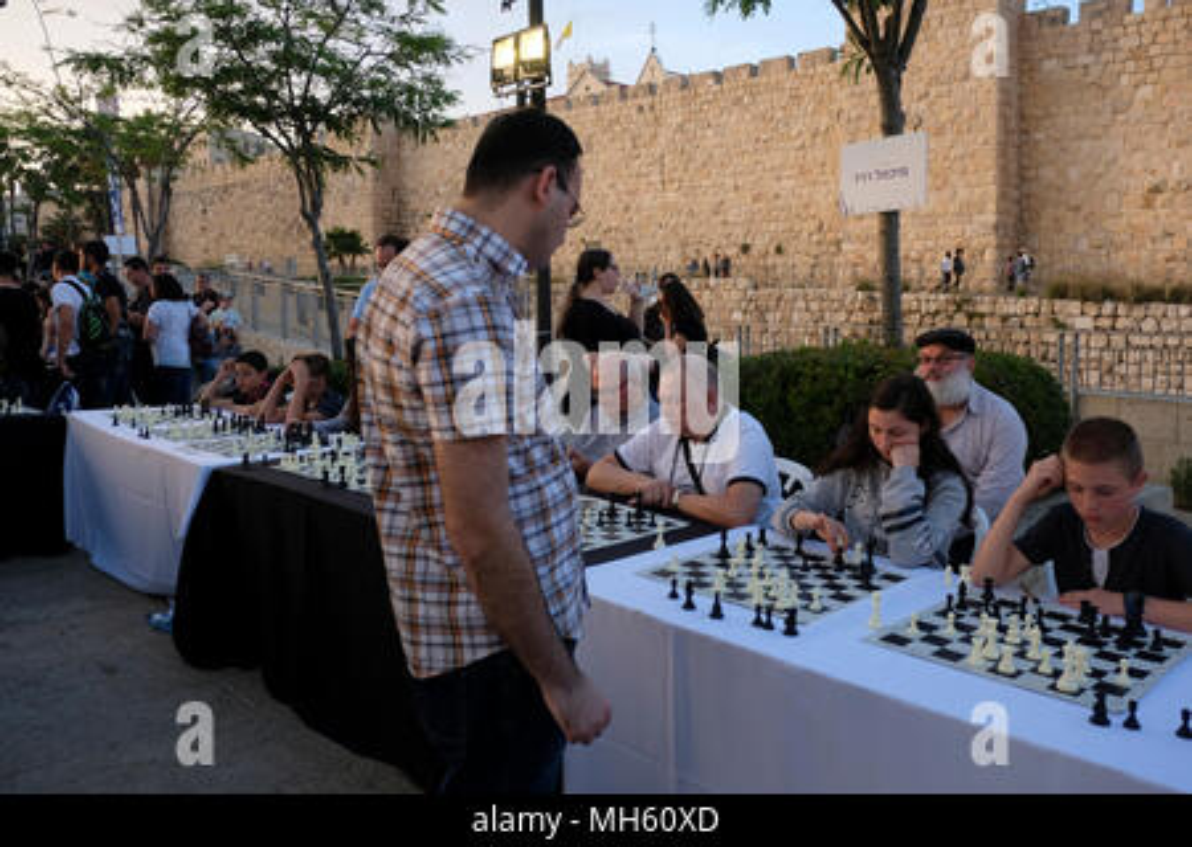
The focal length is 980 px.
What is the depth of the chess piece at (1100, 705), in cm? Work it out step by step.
Endpoints: (1100, 688), (1105, 726)
Actual span ≈ 6.0 cm
Span in the image = sqrt((1105 - 1100)^2 + (726 - 688)^2) = 38 px
Distance = focal length * actual span / span in the image = 980 * 6.0 / 38 = 154.7 cm
